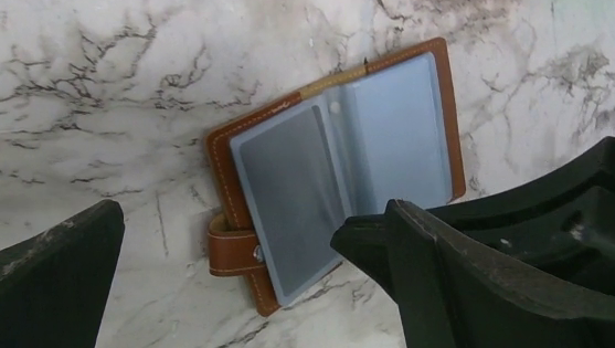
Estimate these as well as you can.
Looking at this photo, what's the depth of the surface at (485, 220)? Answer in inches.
Estimated at 7.4 inches.
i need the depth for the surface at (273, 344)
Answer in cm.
Estimated at 26.7 centimetres.
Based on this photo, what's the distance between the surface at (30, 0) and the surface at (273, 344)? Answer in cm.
Around 20.4 centimetres.
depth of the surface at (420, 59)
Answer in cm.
Looks like 27.9 centimetres.
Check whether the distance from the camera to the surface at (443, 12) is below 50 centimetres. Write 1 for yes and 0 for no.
1
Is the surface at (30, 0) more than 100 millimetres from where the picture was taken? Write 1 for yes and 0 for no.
1
